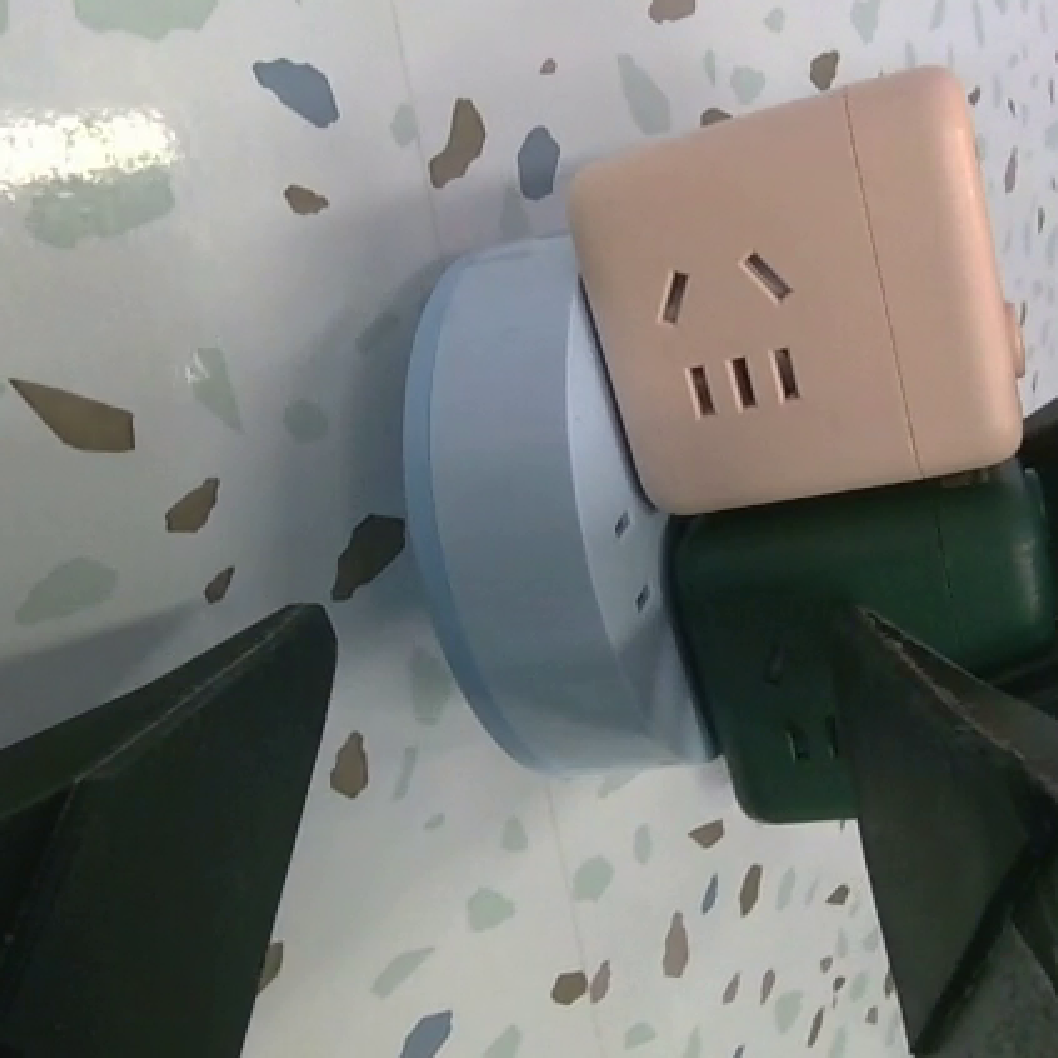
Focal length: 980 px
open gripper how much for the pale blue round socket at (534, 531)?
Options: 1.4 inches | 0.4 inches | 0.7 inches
1.4 inches
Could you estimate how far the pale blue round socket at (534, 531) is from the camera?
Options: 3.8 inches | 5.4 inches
5.4 inches
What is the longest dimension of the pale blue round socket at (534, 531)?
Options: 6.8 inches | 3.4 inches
3.4 inches
